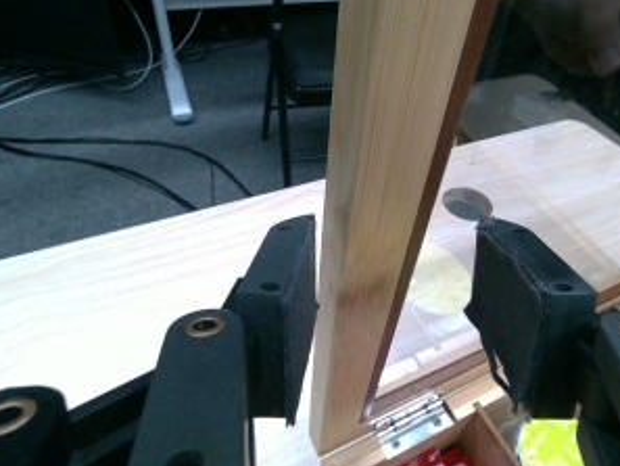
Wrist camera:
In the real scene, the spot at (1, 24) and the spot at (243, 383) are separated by 195.9 cm, point to point.
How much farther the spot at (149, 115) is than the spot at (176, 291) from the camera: 130.6 cm.
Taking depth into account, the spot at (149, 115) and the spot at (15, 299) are 143.4 cm apart.
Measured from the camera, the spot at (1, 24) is 159.4 cm away.
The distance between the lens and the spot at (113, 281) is 36.1 cm.
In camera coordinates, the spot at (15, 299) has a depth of 34.8 cm.
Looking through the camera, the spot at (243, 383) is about 6.2 cm away.
